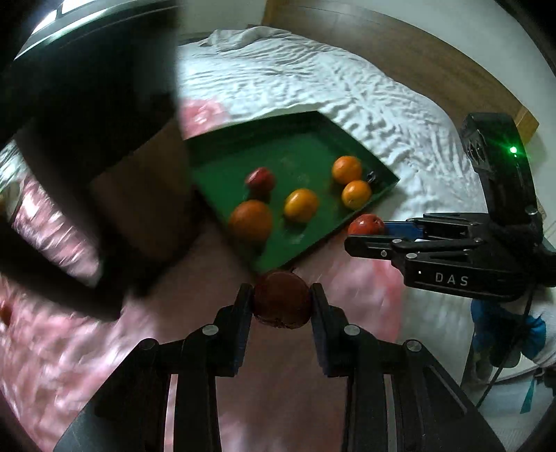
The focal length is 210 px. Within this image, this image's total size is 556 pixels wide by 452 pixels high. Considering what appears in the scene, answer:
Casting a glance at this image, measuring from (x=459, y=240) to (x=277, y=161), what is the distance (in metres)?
0.268

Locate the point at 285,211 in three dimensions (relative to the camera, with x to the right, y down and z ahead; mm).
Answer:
(8, -27, 246)

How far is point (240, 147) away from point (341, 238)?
0.672 feet

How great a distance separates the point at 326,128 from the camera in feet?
1.277

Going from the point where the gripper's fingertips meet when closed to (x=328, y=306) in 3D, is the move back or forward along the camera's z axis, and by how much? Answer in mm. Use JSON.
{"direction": "back", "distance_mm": 36}

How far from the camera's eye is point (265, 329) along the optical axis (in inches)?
6.69

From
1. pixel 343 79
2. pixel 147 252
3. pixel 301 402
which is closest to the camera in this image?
pixel 301 402

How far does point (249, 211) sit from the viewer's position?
20.7 cm

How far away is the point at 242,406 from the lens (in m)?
0.123

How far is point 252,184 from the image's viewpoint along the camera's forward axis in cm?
24.9

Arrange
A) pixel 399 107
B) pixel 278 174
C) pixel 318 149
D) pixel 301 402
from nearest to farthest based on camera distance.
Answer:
pixel 301 402
pixel 278 174
pixel 318 149
pixel 399 107

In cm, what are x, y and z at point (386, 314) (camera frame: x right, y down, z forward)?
(11.0, 8.2, 18.7)

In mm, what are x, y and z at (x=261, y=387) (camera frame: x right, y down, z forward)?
(-13, 120, 136)

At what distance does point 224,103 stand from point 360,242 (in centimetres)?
39.9

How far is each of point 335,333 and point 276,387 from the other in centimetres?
10.5

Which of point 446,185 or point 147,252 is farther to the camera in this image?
point 446,185

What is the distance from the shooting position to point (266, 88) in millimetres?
463

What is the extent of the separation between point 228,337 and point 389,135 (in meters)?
0.558

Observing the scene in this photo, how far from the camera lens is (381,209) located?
0.981ft

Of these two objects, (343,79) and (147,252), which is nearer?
(147,252)

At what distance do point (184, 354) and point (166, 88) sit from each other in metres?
0.128

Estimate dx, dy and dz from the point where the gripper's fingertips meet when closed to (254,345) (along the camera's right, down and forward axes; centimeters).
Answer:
(-2.0, 5.7, 2.9)

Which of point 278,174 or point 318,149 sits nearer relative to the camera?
point 278,174

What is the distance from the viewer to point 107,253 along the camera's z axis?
0.114 meters

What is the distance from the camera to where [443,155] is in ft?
1.573

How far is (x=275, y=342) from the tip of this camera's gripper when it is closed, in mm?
65

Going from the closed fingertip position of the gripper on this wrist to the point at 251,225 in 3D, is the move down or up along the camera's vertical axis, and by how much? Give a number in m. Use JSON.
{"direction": "up", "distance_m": 0.043}
